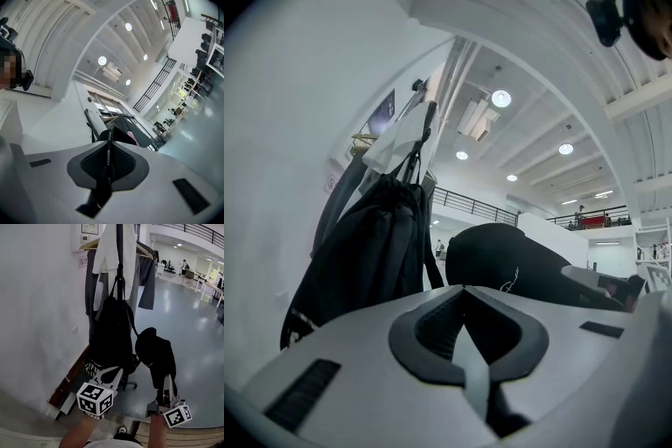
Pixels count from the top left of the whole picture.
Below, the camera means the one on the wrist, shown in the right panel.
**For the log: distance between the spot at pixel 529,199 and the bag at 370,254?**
About 923.7 cm apart.

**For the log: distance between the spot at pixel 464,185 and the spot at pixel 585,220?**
About 671.1 cm apart.

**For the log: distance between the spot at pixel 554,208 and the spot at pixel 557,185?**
About 220.5 cm apart.

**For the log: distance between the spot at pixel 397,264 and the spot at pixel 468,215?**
About 647.8 cm apart.

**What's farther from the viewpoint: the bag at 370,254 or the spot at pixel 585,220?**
The spot at pixel 585,220, it's more distant.

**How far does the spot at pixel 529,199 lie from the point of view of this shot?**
Depth: 750.7 cm.

